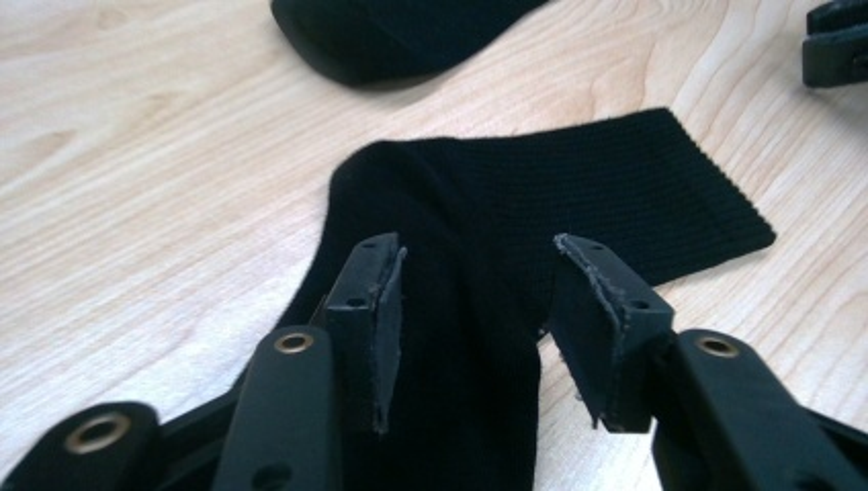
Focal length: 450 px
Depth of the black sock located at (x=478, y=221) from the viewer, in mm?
148
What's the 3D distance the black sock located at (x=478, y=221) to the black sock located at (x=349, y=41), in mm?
94
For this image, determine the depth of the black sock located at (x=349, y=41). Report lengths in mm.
178
